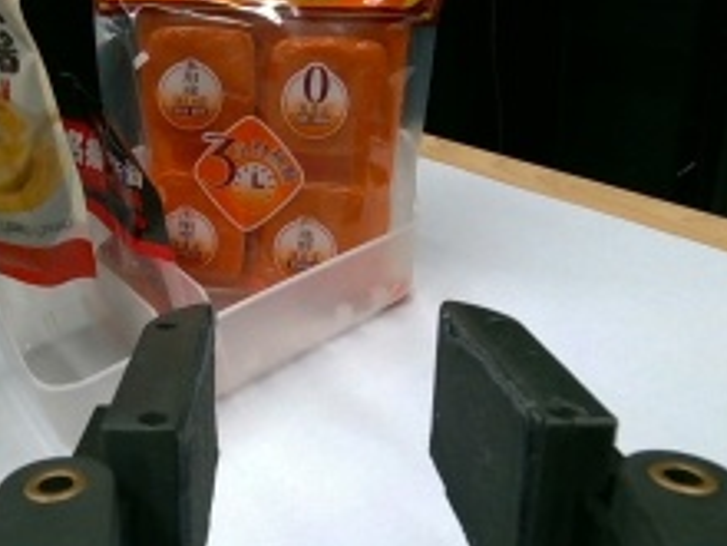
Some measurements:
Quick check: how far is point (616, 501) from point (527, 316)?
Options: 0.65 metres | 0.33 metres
0.33 metres
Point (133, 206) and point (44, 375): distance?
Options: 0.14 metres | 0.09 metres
0.14 metres
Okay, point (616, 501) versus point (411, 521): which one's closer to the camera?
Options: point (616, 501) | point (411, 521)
point (616, 501)
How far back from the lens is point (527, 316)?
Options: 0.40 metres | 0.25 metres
0.40 metres
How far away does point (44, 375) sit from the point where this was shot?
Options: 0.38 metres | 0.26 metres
0.38 metres
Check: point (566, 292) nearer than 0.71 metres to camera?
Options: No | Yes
Yes
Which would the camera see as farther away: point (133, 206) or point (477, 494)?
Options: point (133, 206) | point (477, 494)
point (133, 206)
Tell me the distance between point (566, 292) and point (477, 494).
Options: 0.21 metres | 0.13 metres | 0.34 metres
0.34 metres
